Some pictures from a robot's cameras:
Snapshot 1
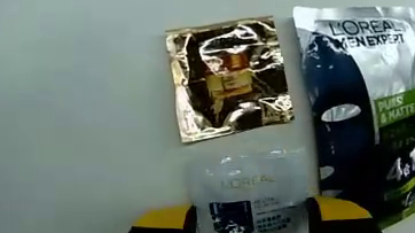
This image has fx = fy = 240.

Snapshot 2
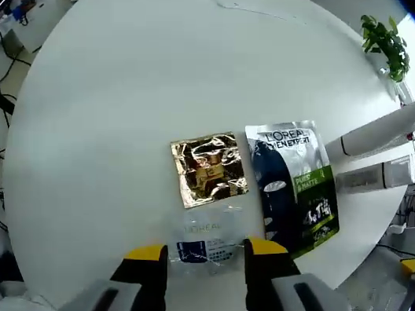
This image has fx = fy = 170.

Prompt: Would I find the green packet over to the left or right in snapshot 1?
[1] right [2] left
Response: [1]

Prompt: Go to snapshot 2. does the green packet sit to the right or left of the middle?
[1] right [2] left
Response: [1]

